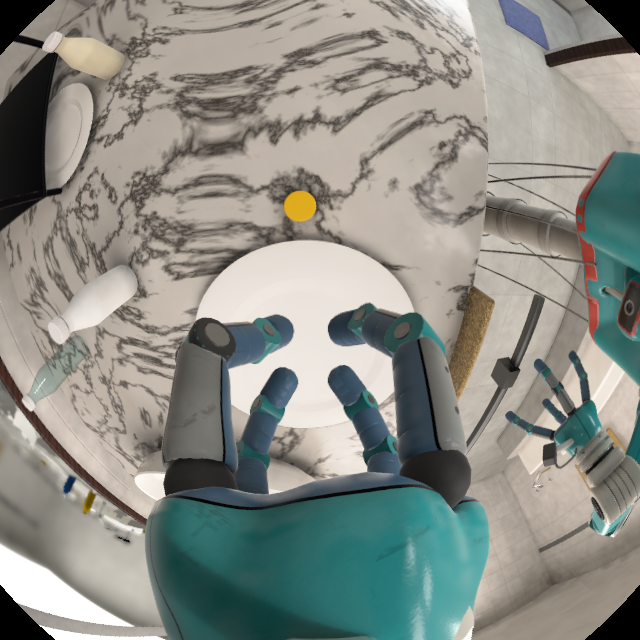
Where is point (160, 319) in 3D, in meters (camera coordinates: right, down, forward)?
(-0.316, -0.001, 0.426)

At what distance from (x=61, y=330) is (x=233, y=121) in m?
0.388

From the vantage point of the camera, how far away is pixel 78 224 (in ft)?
1.020

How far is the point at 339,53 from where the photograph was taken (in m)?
0.225

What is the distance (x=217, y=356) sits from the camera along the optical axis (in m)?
0.063

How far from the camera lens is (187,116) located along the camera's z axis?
26.0 centimetres

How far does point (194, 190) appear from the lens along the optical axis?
323 millimetres

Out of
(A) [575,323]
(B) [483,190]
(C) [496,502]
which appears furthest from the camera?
(C) [496,502]

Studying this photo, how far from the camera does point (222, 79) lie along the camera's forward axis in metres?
0.236

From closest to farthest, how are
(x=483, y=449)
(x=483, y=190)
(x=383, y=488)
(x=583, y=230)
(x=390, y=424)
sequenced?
(x=383, y=488), (x=583, y=230), (x=483, y=190), (x=390, y=424), (x=483, y=449)

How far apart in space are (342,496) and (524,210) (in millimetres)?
793

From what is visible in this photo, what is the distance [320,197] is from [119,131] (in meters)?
0.394

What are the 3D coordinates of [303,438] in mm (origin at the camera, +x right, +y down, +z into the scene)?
(-44, 316, 615)

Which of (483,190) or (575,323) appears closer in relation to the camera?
(483,190)

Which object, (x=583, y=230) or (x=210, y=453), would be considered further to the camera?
(x=583, y=230)

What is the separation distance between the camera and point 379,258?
397 millimetres

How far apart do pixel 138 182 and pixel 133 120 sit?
122 millimetres

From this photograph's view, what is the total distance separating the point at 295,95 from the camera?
26.3cm

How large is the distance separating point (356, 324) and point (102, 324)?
60.8 cm

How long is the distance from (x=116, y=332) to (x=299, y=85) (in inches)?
23.54

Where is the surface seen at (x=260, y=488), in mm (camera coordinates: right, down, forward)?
(-24, 67, 82)

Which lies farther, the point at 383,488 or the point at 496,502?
the point at 496,502

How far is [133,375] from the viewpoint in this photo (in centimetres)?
49.3
